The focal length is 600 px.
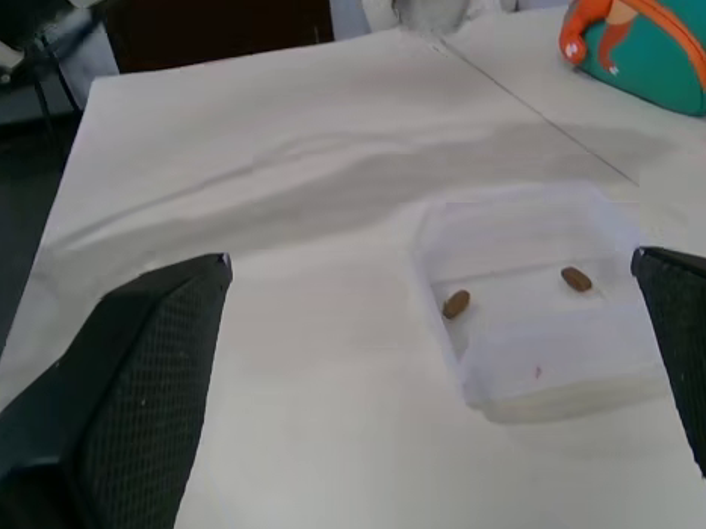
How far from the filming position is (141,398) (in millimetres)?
70

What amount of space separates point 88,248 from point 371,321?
0.691 feet

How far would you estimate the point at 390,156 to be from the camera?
481 mm

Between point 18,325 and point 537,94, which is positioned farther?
point 537,94

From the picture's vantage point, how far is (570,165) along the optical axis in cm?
44.8

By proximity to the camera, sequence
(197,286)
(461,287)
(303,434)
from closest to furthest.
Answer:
(197,286)
(303,434)
(461,287)

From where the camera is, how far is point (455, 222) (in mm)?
395

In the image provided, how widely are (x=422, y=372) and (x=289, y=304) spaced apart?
0.092 meters

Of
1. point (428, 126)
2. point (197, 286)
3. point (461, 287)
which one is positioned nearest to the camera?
point (197, 286)

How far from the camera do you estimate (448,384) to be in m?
0.289

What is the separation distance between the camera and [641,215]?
0.386 meters

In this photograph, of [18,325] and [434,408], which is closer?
[434,408]

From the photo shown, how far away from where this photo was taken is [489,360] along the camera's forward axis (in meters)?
0.296

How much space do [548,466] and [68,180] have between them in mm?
423

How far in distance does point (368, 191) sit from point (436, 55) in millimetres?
308

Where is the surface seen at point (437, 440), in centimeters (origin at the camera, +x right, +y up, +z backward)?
(3.7, -7.6, -26.7)

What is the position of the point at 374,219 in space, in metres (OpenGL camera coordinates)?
(0.015, 0.031, -0.408)

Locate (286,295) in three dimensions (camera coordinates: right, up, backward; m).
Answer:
(-0.038, -0.017, -0.355)

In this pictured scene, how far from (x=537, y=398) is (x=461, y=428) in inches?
1.53

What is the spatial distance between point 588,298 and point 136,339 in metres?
0.297

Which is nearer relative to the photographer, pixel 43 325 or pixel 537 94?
pixel 43 325

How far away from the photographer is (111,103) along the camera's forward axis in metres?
0.629

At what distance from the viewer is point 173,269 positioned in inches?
3.51
